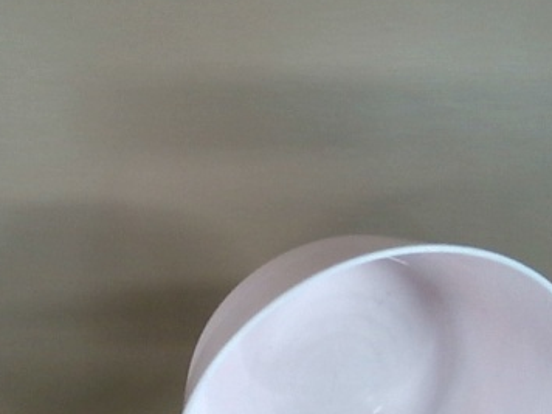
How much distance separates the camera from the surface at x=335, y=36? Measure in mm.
About 284 mm.

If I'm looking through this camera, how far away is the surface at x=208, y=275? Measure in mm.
About 285 mm.

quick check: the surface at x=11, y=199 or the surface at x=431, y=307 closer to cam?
The surface at x=431, y=307.

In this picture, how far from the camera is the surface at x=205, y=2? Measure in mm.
About 265 mm.

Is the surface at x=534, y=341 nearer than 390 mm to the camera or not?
Yes.

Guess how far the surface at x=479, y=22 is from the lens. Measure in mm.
About 303 mm.

